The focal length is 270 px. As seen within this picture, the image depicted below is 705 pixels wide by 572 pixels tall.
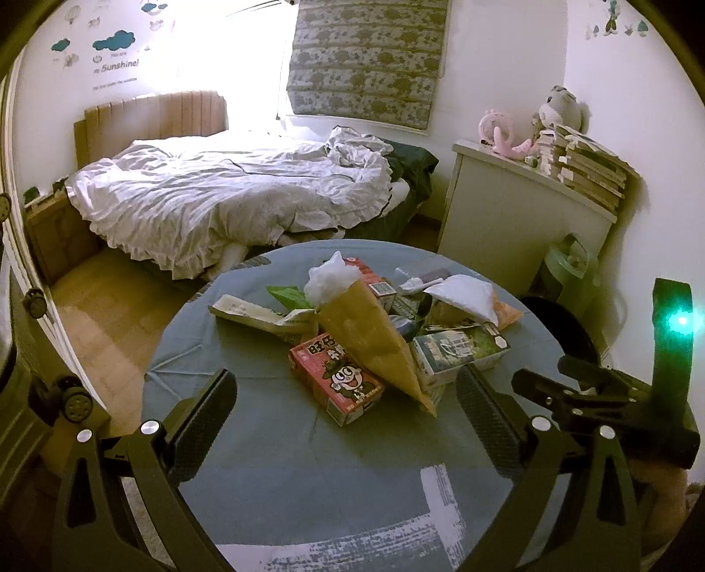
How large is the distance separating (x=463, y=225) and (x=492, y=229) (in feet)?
0.316

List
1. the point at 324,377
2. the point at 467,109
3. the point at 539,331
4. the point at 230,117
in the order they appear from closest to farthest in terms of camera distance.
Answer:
the point at 324,377
the point at 539,331
the point at 467,109
the point at 230,117

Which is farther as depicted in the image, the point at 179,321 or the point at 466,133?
the point at 466,133

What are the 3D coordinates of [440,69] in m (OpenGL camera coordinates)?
(0.650, 1.544, -1.302)

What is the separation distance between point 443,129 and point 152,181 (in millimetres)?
1848

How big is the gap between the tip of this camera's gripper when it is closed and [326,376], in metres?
0.111

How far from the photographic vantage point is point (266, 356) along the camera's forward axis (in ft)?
0.901

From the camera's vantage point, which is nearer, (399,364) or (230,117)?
(399,364)

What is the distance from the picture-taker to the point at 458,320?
0.336 metres

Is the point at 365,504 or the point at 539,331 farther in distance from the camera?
the point at 539,331

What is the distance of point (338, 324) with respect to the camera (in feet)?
0.813

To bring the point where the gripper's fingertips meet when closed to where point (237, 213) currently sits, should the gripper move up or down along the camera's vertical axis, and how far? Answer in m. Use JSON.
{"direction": "up", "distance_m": 0.228}

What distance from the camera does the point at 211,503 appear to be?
0.146 m

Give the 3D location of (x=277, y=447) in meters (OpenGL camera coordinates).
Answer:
(-0.059, -0.132, -0.200)

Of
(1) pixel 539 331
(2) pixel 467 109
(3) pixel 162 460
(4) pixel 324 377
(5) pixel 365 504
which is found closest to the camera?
(3) pixel 162 460

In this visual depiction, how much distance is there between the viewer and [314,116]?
6.105 ft

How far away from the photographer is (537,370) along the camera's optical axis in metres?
0.294

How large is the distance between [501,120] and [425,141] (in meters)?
0.583

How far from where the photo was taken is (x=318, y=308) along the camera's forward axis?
300mm

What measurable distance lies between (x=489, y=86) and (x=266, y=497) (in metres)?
2.137

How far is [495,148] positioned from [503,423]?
1.157 meters

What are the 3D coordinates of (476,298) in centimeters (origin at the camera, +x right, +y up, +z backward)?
(16.8, -0.7, -32.2)

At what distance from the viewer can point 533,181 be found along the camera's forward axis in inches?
23.71

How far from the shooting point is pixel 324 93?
67.55 inches

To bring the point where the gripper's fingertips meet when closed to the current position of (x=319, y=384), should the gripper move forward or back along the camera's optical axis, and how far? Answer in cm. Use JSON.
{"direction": "forward", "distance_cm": 9.6}

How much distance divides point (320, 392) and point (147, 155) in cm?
208.1

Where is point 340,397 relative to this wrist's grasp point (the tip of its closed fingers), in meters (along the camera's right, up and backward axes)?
(-0.005, -0.052, -0.087)
